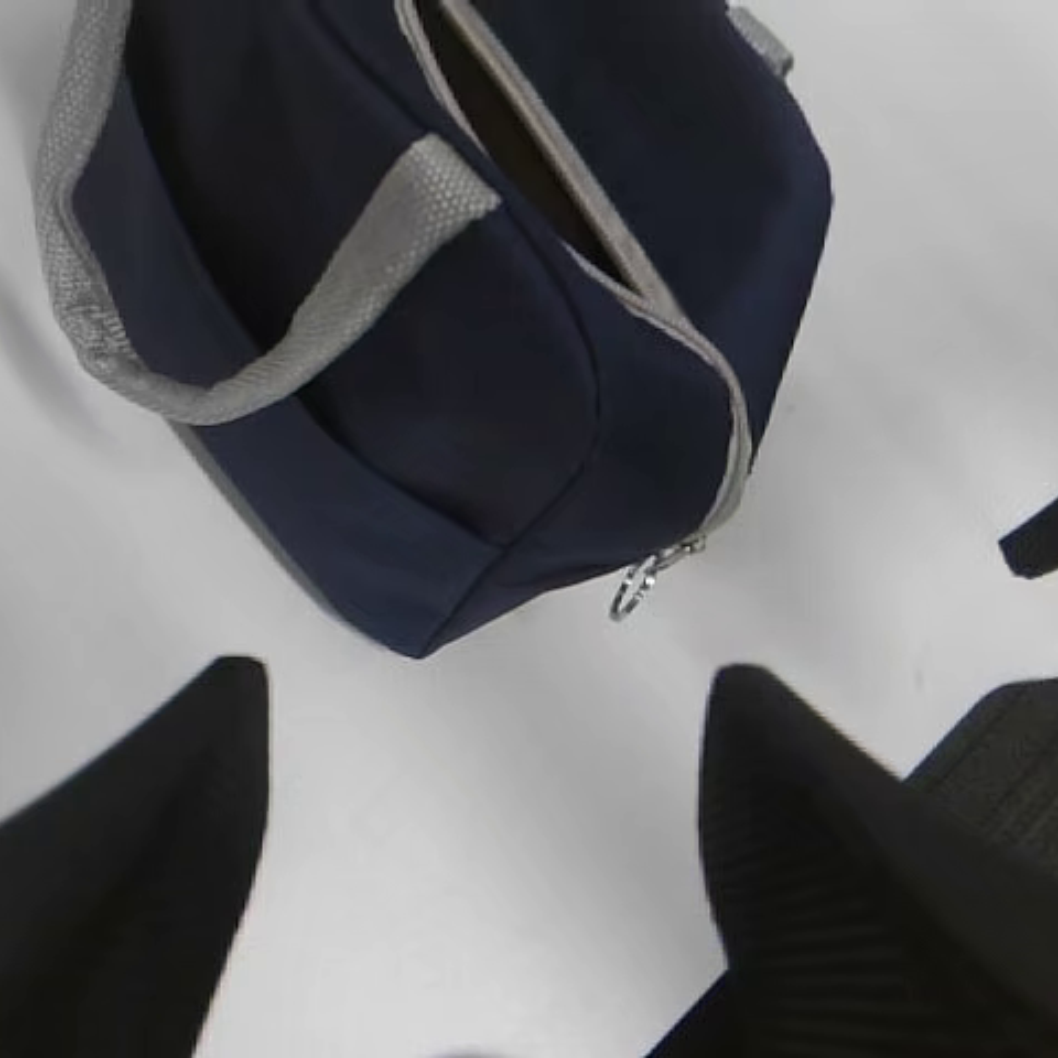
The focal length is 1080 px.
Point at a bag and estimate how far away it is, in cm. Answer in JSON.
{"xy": [457, 265], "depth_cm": 22.6}
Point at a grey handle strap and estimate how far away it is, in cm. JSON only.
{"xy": [430, 197], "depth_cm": 21.8}
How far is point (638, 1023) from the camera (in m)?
0.367
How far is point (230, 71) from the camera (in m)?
0.244
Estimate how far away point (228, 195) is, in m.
0.266
